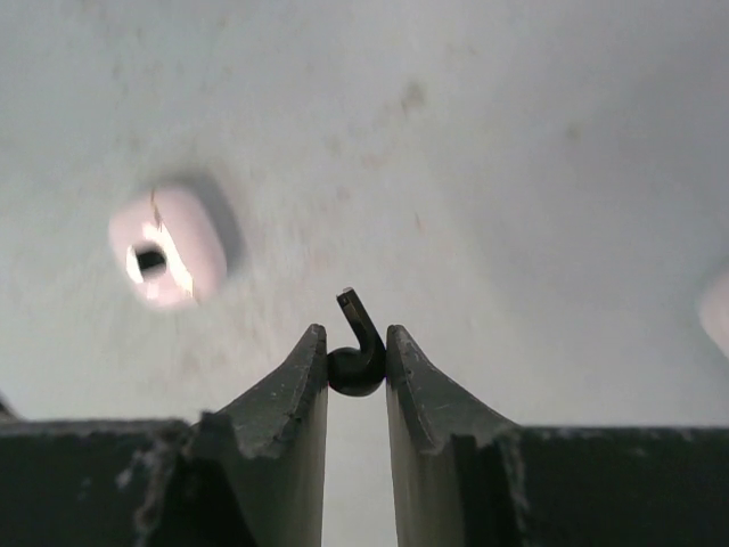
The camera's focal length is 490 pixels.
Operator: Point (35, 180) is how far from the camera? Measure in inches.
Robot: 9 in
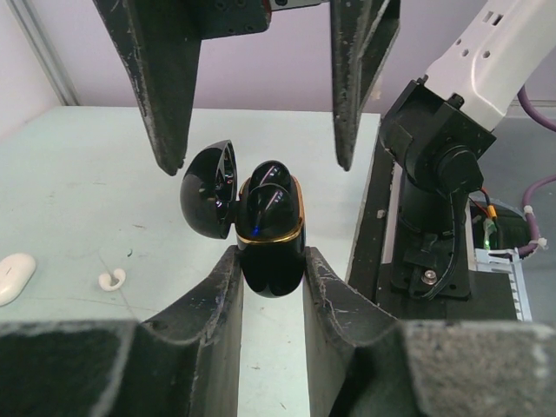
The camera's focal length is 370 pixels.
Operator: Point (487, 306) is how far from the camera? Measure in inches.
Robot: 13 in
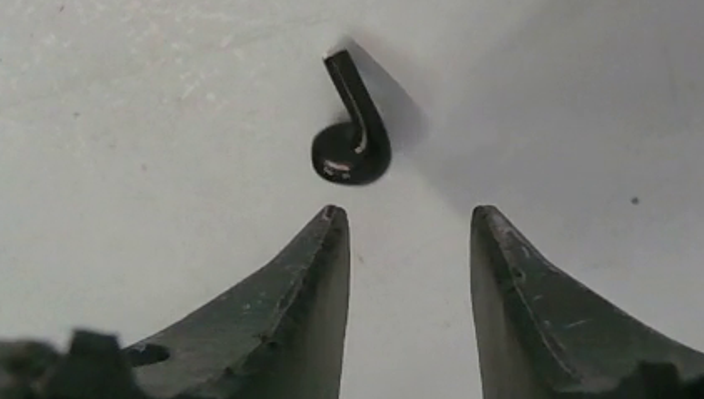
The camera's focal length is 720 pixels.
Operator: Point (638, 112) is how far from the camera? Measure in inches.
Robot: 6 in
